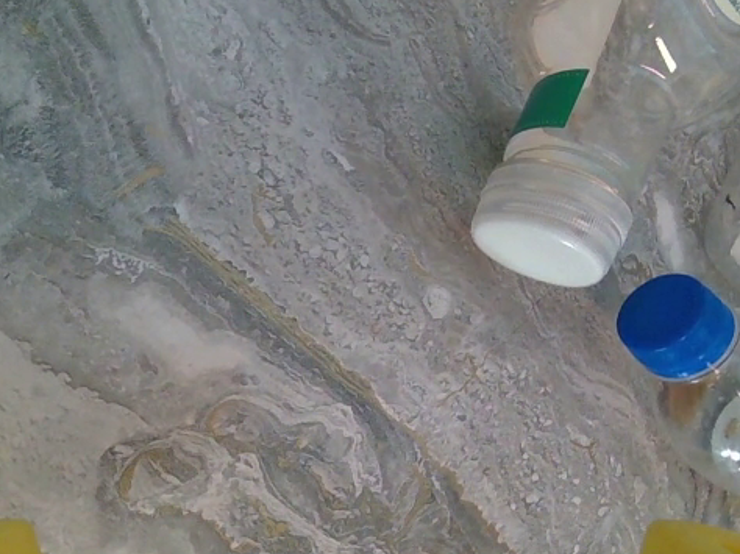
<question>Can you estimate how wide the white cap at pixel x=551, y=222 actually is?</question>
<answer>About 1.5 inches</answer>
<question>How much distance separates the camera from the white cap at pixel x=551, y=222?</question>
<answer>About 6.2 inches</answer>
